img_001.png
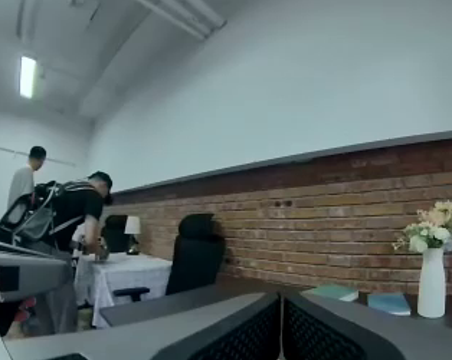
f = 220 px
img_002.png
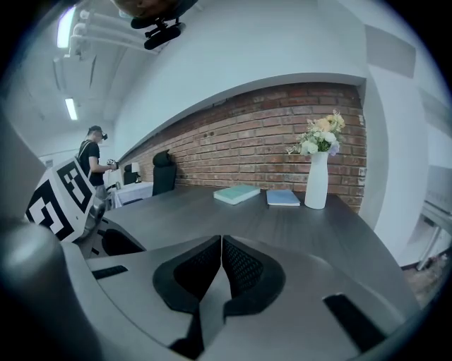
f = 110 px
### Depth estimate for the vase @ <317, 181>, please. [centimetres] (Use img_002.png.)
about 36 centimetres

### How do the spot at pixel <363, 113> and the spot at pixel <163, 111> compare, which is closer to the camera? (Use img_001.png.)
the spot at pixel <363, 113>

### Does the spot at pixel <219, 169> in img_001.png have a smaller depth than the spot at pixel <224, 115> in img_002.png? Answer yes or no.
no

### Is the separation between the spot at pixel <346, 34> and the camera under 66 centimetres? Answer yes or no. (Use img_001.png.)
no

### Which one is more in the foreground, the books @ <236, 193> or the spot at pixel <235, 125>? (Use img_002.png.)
the books @ <236, 193>

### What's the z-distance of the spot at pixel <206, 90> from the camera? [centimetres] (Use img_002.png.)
about 62 centimetres

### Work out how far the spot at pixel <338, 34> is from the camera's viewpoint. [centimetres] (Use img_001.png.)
about 94 centimetres

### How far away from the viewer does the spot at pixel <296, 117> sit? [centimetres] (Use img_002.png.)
about 51 centimetres

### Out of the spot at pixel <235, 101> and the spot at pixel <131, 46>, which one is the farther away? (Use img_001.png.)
the spot at pixel <131, 46>

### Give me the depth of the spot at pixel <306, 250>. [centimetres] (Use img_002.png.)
about 19 centimetres

